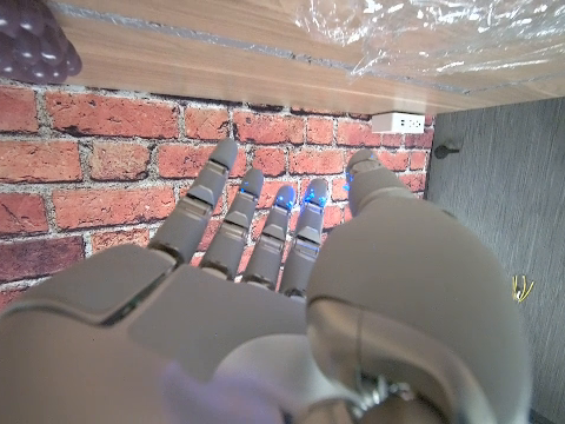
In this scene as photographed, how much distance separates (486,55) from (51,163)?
0.595m

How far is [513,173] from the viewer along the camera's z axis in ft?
5.196

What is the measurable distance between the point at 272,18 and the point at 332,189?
1.717 ft

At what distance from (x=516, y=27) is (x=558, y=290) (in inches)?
74.22

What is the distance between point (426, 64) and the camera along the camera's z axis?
13.01 inches

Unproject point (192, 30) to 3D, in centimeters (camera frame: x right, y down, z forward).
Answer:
(-7.9, -14.7, 23.3)

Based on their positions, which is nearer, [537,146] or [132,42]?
[132,42]

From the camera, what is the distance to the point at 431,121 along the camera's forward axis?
89.3cm

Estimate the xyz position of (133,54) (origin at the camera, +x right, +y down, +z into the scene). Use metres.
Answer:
(-0.161, -0.157, 0.286)

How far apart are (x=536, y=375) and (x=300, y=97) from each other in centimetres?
212.1

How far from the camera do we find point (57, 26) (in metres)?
0.179

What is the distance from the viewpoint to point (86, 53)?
0.920ft

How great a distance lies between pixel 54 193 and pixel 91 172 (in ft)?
0.189

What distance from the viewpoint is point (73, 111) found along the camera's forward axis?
40.1 centimetres

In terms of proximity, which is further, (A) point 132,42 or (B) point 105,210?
(B) point 105,210

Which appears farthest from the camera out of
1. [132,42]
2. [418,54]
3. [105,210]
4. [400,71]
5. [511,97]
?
[511,97]

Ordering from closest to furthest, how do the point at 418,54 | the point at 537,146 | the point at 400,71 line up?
1. the point at 418,54
2. the point at 400,71
3. the point at 537,146

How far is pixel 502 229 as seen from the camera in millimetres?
1648

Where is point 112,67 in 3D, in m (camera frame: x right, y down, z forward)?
(-0.208, -0.163, 0.323)

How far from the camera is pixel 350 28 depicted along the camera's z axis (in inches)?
9.31

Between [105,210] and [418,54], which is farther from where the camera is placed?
[105,210]

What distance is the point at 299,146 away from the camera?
0.633 meters

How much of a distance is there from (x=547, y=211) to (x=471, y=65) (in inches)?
66.60
